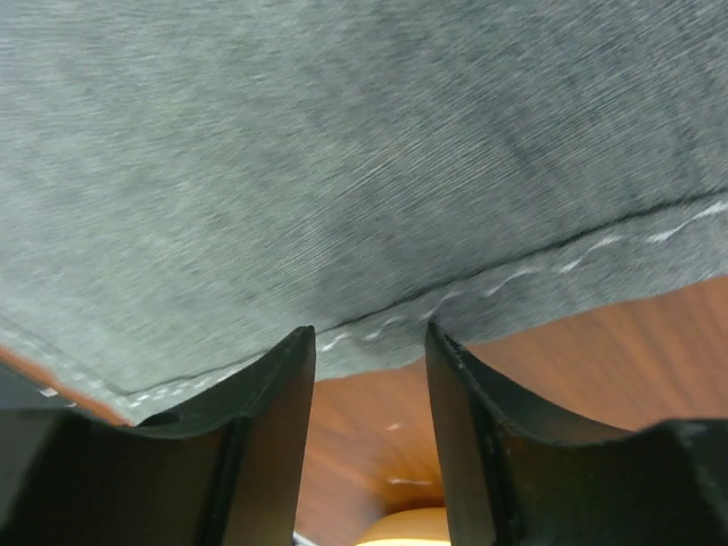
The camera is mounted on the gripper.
- From where this photo was taken, how far away is point <215, 307>? Reply in plain English.
- Its depth is about 18.0 cm.
- depth from camera for point <532, 122>
Reply in plain English.
- I'd estimate 10.1 cm.
- Work out how far point <31, 299> is from the camera's viewpoint. Reply in plain English.
- About 21.1 cm.
- What is the true 3D distance from point <613, 374> to point <215, 307>? Reply in plain English.
- Estimated: 15.0 cm.
- Report the depth value at point <529, 126>. Reply in plain English.
- Point <529, 126> sits about 10.2 cm away.
- Let me check the distance from point <448, 374> to point <529, 126>. Reply in plain English.
- They're about 6.1 cm apart.
- please estimate depth for point <613, 374>
Reply in plain English.
- Point <613, 374> sits about 15.2 cm away.
